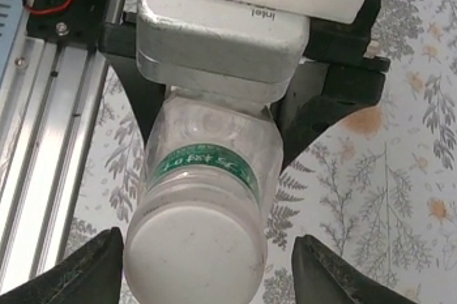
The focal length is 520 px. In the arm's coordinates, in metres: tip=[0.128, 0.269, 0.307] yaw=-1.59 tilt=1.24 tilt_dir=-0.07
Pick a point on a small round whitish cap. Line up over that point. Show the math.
Small round whitish cap: pixel (193, 256)
Going straight down, the gripper lands at: (206, 245)
Error right in the picture ≈ -0.005 m
Error up in the picture ≈ -0.005 m
Picture right, in the arm's axes = (cos(yaw), sin(yaw)) = (cos(-1.59), sin(-1.59)) = (-0.019, -1.000)
Picture up, in the arm's axes = (-sin(yaw), cos(yaw)) = (1.000, -0.019)
Move = error right × picture right + error up × picture up = -0.005 × (-0.019, -1.000) + (-0.005) × (1.000, -0.019) = (-0.005, 0.005) m
Target = tip + move = (0.128, 0.269) + (-0.005, 0.005) = (0.123, 0.274) m
Length of the move = √((-0.005)² + 0.005²) = 0.007 m
Lined up already (within 0.02 m)? 0.007 < 0.02, so yes
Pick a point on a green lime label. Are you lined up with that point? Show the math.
Green lime label: pixel (214, 155)
Going straight down, the gripper lands at: (206, 245)
Error right in the picture ≈ 0.005 m
Error up in the picture ≈ 0.038 m
Picture right, in the arm's axes = (cos(yaw), sin(yaw)) = (cos(-1.59), sin(-1.59)) = (-0.019, -1.000)
Picture up, in the arm's axes = (-sin(yaw), cos(yaw)) = (1.000, -0.019)
Move = error right × picture right + error up × picture up = 0.005 × (-0.019, -1.000) + 0.038 × (1.000, -0.019) = (0.038, -0.006) m
Target = tip + move = (0.128, 0.269) + (0.038, -0.006) = (0.166, 0.263) m
Length of the move = √(0.038² + (-0.006)²) = 0.038 m
Lined up (within 0.02 m)? 0.038 ≥ 0.02, so no
